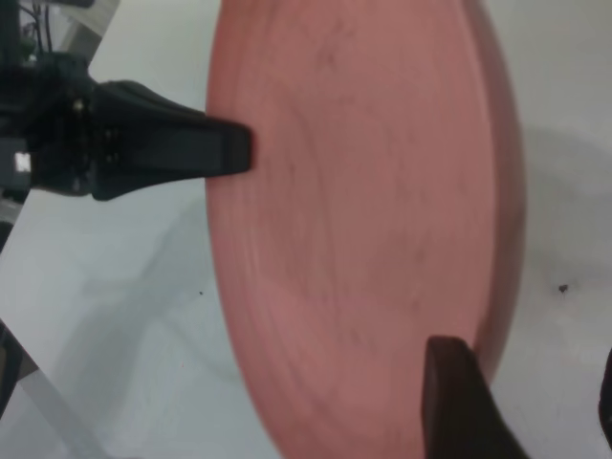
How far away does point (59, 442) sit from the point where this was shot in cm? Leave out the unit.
52.8

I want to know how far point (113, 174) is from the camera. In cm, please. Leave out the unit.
27.9

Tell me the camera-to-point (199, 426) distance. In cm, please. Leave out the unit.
42.2

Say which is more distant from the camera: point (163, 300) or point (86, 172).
point (163, 300)

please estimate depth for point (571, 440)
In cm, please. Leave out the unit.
27.0

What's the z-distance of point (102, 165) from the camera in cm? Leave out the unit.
27.8

